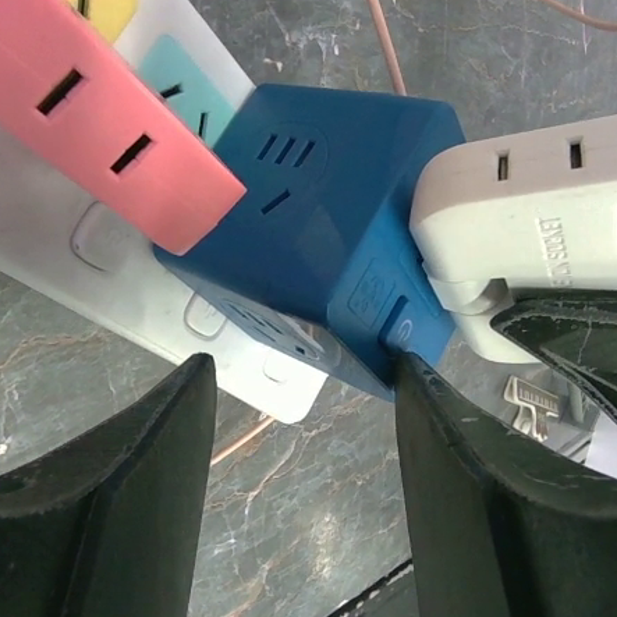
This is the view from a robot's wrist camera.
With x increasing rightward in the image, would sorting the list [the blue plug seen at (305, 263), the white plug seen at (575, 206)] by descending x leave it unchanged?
no
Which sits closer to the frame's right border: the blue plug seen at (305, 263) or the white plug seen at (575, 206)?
the white plug
